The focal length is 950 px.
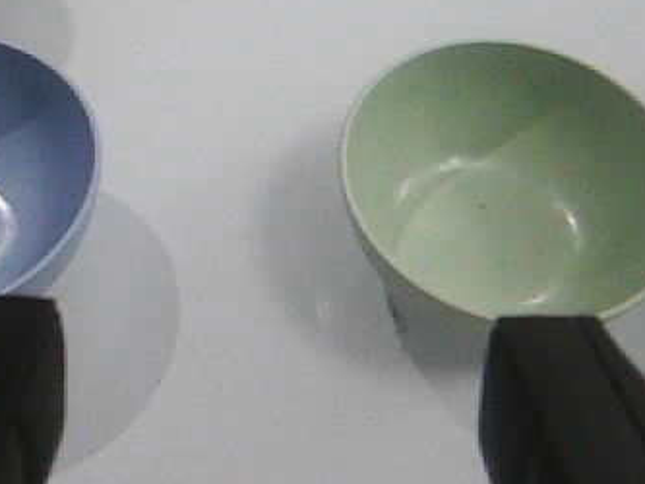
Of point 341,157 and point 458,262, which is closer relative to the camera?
point 341,157

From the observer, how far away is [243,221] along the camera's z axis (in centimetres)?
41.4

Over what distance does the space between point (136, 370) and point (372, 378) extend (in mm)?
93

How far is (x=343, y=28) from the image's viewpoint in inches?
18.77

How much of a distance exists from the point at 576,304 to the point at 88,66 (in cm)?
25.0

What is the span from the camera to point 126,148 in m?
0.431

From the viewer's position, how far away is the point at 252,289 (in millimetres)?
398

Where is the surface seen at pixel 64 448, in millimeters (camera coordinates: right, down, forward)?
(-96, 76, 360)

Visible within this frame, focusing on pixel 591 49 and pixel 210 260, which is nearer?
pixel 210 260

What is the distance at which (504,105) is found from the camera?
417 millimetres

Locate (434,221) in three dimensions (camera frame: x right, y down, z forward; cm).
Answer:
(4.9, -0.9, 41.6)

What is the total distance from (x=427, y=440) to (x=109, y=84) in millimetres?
221

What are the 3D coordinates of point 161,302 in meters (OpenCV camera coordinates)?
(-0.066, 0.025, 0.392)

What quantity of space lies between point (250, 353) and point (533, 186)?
147 mm

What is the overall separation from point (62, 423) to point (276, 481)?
9.94 inches

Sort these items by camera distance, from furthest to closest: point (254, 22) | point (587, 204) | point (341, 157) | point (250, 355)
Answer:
point (254, 22), point (587, 204), point (250, 355), point (341, 157)

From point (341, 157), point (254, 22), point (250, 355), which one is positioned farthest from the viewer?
point (254, 22)

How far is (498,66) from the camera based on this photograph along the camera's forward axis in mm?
403

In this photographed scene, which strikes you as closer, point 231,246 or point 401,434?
point 401,434

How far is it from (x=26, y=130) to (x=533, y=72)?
0.219 meters

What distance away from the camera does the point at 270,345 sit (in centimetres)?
38.6

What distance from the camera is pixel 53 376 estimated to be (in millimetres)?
109

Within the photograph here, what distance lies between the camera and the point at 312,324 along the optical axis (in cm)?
39.1
